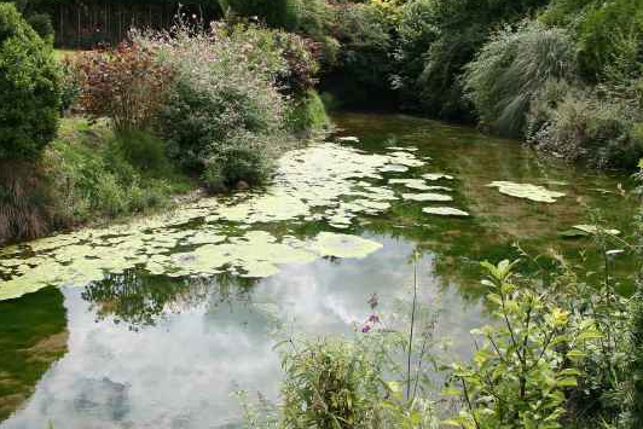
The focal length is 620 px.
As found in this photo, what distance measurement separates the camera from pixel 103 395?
376 cm

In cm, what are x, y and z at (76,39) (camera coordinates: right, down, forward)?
(-702, -502, 1757)

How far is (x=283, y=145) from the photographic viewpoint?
12043mm

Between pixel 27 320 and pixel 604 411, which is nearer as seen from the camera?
pixel 604 411

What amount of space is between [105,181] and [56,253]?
4.94ft

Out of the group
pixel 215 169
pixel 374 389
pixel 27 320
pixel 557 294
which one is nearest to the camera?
pixel 374 389

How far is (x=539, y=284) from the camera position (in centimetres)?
483

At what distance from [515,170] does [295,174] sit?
4.03m

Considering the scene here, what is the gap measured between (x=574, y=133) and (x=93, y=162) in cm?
909

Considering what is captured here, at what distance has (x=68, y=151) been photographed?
293 inches

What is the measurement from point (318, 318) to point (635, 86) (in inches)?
362

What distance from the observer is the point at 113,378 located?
397 cm

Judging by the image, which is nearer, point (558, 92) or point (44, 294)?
point (44, 294)

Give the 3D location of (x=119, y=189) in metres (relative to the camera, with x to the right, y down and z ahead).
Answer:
(-2.41, -0.30, 7.31)

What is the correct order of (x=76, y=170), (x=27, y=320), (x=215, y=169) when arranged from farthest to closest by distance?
(x=215, y=169)
(x=76, y=170)
(x=27, y=320)

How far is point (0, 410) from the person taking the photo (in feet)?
11.7

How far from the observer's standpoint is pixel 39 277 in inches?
212

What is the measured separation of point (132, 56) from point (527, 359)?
737 centimetres

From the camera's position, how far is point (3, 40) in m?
6.34

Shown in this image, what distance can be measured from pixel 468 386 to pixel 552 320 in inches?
14.3

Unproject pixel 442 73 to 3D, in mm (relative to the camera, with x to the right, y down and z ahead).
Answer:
(3604, -4206, 18517)

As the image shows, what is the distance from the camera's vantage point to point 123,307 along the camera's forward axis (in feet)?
16.7

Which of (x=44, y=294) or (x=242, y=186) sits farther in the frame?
(x=242, y=186)
